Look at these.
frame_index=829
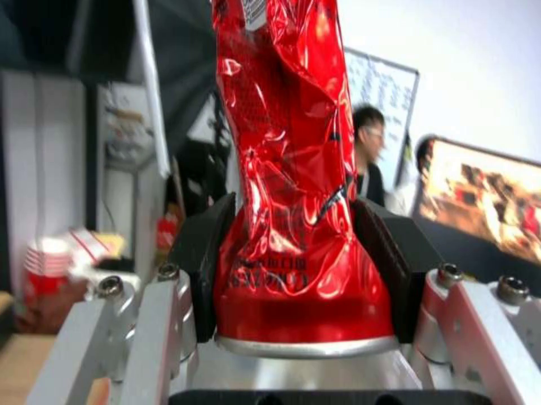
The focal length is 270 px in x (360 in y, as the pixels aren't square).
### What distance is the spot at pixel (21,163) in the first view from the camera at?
Approximately 678 mm.

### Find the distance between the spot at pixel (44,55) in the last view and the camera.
Approximately 635 mm.

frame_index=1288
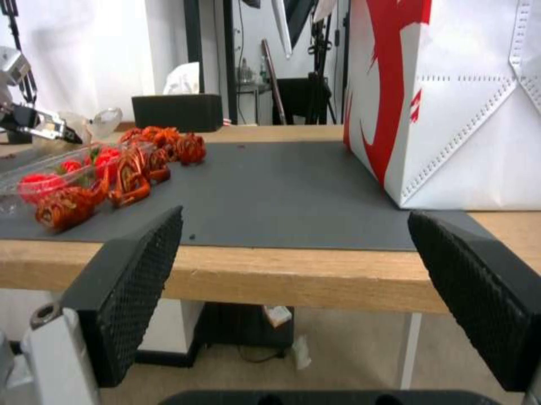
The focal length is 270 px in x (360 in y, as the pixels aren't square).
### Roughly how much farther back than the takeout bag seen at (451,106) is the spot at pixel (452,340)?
Approximately 941 mm.

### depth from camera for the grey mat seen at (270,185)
Approximately 356 mm.

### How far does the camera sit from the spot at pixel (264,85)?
Approximately 2148 mm.

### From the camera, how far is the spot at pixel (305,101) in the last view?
Approximately 2597 mm.

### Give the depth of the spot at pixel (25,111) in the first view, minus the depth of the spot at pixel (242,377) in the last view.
-420 mm.

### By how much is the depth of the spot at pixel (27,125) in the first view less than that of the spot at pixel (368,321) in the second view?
643 mm.

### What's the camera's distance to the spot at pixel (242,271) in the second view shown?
Approximately 204 mm.

